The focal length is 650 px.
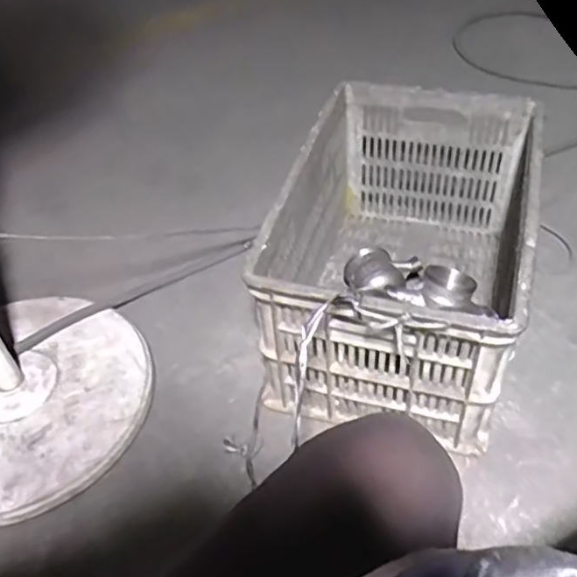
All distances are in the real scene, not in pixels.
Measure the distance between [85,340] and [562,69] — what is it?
4.167ft

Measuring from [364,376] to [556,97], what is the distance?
2.871 ft

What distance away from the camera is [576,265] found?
3.492 feet

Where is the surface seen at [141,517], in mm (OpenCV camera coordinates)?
(-191, 296, 846)

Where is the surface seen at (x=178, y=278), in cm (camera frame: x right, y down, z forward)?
(-18.2, -1.6, 107.5)

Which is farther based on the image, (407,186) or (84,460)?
(407,186)

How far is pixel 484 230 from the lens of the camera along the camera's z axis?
108.5 centimetres

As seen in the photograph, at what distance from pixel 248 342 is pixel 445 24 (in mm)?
1098

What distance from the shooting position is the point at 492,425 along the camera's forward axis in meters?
0.872

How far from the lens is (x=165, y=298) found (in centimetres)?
105.4

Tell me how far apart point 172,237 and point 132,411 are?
33.8 cm

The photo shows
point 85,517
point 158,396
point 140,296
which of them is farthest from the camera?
point 140,296

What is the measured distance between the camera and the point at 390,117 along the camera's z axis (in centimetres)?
102.2

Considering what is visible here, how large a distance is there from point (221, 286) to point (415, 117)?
40.8 centimetres

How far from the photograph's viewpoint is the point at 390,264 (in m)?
0.976

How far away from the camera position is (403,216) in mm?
1129

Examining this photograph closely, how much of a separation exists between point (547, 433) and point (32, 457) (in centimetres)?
68.2

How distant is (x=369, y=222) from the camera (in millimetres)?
1147

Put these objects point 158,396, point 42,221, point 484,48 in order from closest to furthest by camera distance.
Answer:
point 158,396, point 42,221, point 484,48

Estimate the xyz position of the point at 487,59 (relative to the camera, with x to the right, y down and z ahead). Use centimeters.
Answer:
(49.5, -56.9, 162.2)

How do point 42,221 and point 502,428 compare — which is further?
point 42,221

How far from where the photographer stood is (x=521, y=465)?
84.6 centimetres

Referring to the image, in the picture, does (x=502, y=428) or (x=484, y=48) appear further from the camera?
(x=484, y=48)
